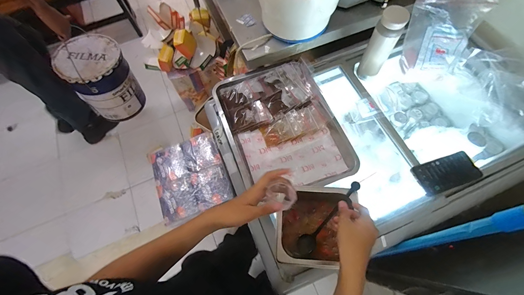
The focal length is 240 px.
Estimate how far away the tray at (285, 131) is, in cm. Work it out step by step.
Edge pixels: (275, 66), (320, 185)
True span across the view ~ 35.7 cm
Apparent span = sqrt((320 - 275)**2 + (185 - 66)**2) = 127 px
Distance = focal length * true span / apparent span = 240 * 35.7 / 127 = 67.5 cm
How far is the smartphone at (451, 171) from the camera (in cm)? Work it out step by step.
Edge pixels: (417, 182), (474, 163)
True span across the view ~ 15.2 cm
Apparent span = sqrt((474 - 417)**2 + (182 - 163)**2) = 60 px
Distance = focal length * true span / apparent span = 240 * 15.2 / 60 = 60.8 cm
